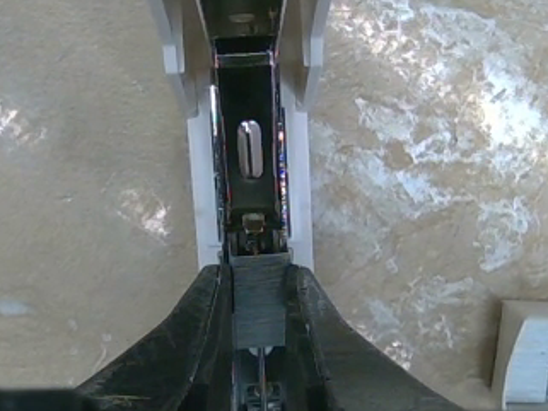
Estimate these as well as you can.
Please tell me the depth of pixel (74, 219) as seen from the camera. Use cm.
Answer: 17.7
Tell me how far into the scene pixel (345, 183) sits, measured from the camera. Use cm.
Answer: 17.8
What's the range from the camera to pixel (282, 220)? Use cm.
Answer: 14.6
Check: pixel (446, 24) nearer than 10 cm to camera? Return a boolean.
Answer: False
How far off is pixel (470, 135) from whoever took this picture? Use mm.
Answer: 177
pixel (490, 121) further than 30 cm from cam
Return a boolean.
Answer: False
